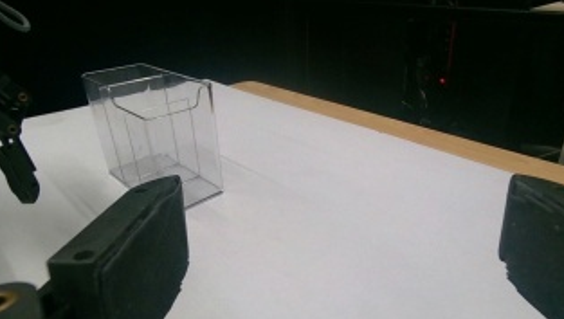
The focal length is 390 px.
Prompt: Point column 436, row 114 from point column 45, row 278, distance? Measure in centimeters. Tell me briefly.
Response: The distance separating point column 436, row 114 and point column 45, row 278 is roughly 199.3 cm.

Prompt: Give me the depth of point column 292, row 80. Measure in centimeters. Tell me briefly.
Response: The distance from the camera to point column 292, row 80 is 168.8 cm.

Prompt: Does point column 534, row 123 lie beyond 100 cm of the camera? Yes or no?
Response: yes

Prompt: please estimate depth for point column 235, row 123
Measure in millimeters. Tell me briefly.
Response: From where the picture was taken, point column 235, row 123 is about 531 mm away.

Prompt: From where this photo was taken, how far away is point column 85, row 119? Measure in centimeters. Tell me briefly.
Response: The range from the camera to point column 85, row 119 is 56.7 cm.

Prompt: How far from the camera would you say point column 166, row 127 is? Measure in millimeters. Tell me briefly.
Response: Relative to the camera, point column 166, row 127 sits at a depth of 309 mm.

